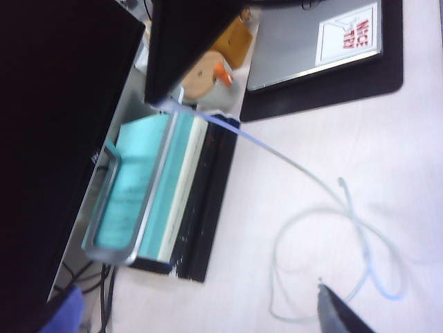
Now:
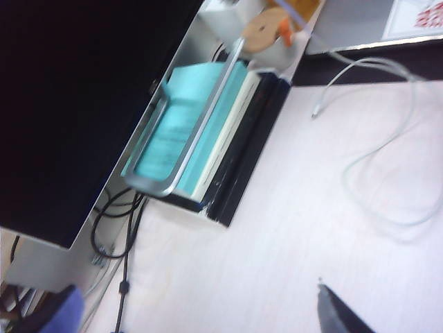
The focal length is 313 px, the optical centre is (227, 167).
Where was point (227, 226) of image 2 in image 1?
[202, 282]
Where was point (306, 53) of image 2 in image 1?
[248, 88]
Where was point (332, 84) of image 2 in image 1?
[278, 115]
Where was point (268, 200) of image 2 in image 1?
[238, 245]
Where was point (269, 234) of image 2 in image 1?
[246, 284]
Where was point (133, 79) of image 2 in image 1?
[72, 151]
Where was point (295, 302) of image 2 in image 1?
out of view
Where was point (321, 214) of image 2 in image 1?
[293, 252]
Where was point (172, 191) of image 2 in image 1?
[137, 256]
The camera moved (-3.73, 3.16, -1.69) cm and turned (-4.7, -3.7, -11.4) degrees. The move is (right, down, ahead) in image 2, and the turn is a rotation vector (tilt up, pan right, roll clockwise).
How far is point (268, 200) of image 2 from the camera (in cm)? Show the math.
In image 1: (238, 245)
Lens distortion: small
Corrected for the turn = (238, 245) rotated by (4.7, 3.7, 11.4) degrees = (245, 221)
Shift in x = 245 - 268 = -23 px
Pixels from centre = 245 - 227 = 18 px
Depth = (focal length * move right - pixels from centre * move ahead) / shift = (313 * (-3.73) - 18 * (-1.69)) / (-23) = (-1167.49 - (-30.42)) / (-23) = -1137.07 / (-23) = 49.4 cm
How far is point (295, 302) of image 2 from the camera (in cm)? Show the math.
In image 1: out of view, so can't triangulate
Depth by eye ≈ 40.5 cm
